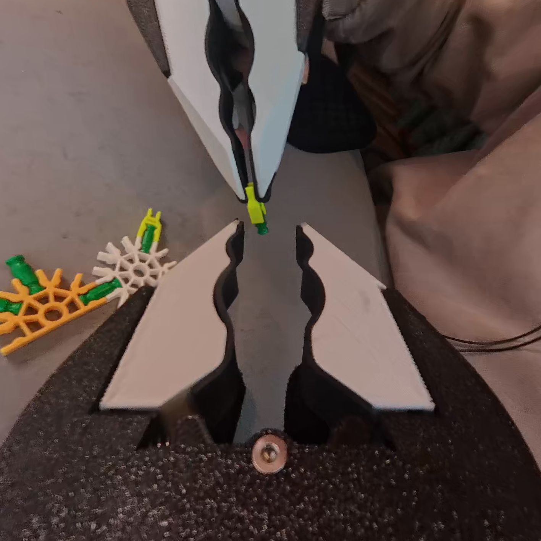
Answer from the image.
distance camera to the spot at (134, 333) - 0.081 m
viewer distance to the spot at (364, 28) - 0.261 m
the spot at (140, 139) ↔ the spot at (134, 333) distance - 0.148 m
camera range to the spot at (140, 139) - 0.185 m
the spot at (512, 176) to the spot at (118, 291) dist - 0.267 m
